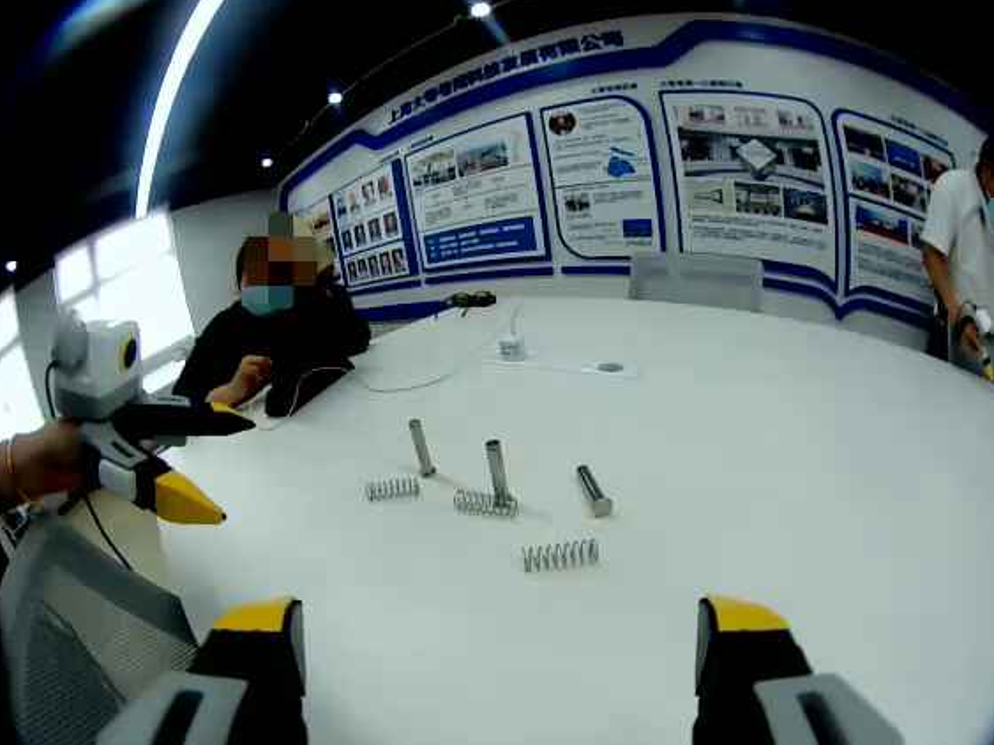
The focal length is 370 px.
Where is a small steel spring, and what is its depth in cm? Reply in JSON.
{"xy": [576, 553], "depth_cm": 24.6}
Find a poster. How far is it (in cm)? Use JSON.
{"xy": [599, 152], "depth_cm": 170.2}
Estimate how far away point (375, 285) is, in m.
3.311
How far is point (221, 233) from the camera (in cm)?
311.4
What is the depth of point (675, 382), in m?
0.476
